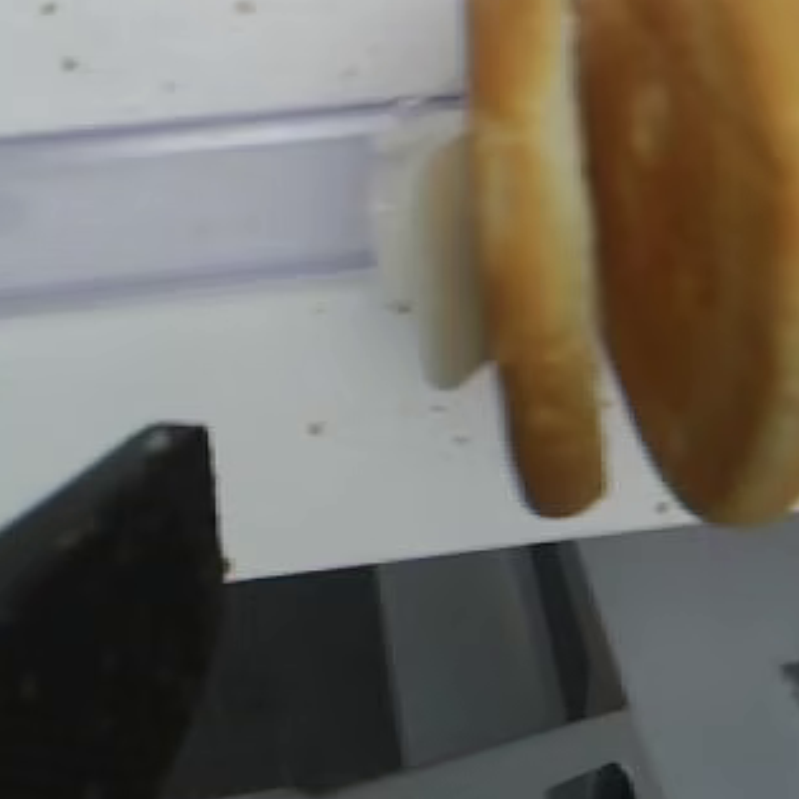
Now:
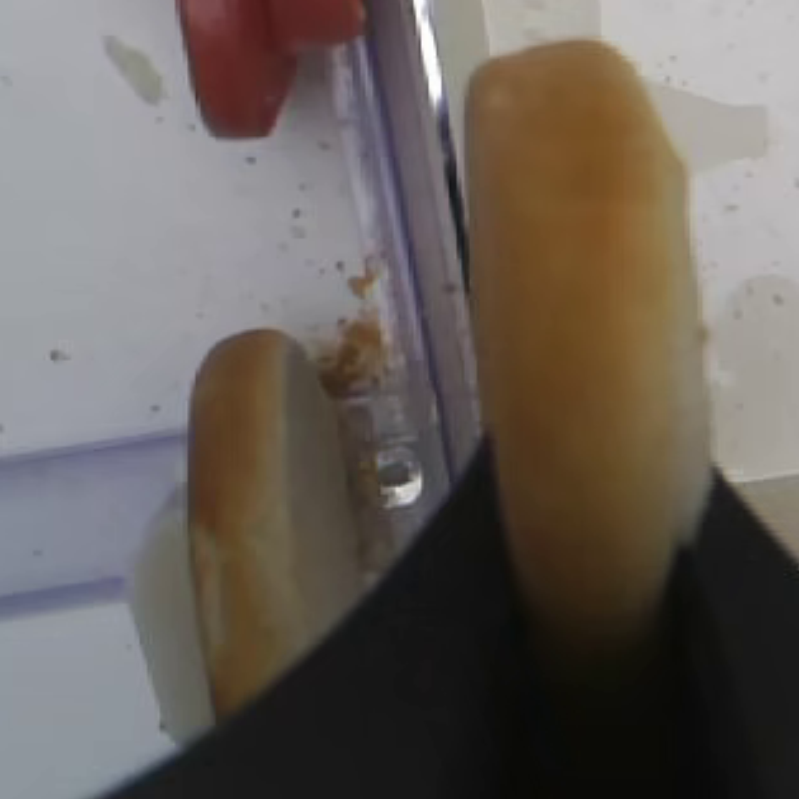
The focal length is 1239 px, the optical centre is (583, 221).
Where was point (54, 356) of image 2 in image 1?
[239, 7]
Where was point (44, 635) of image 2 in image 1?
[205, 322]
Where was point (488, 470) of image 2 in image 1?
on the gripper
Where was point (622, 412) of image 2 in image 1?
moved
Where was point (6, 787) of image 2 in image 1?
hidden
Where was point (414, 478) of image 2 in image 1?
hidden
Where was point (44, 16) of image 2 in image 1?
out of view
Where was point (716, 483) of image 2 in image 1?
on the gripper
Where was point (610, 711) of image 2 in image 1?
moved
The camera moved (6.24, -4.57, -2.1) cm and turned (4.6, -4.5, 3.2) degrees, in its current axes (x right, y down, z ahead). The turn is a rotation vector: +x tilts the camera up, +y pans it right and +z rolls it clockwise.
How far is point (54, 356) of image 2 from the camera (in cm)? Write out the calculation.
Same point in image 1: (239, 7)
Lens distortion: small
With the camera's turn undone = (239, 7) rotated by (-4.6, 4.5, -3.2) degrees = (336, 127)
Disparity in x = 336 - 54 = 282 px
Pixels from centre = 336 - 583 = -247 px
Depth = (focal length · move right - pixels from centre · move ahead) / disparity = (1239 · 6.24 - (-247) · (-2.1)) / 282 = (7731.36 - 518.7) / 282 = 7212.66 / 282 = 25.6 cm
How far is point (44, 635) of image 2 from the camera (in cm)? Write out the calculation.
Same point in image 1: (205, 322)
Lens distortion: small
With the camera's turn undone = (205, 322) rotated by (-4.6, 4.5, -3.2) degrees = (315, 438)
Disparity in x = 315 - 44 = 271 px
Pixels from centre = 315 - 583 = -268 px
Depth = (focal length · move right - pixels from centre · move ahead) / disparity = (1239 · 6.24 - (-268) · (-2.1)) / 271 = (7731.36 - 562.8) / 271 = 7168.56 / 271 = 26.5 cm
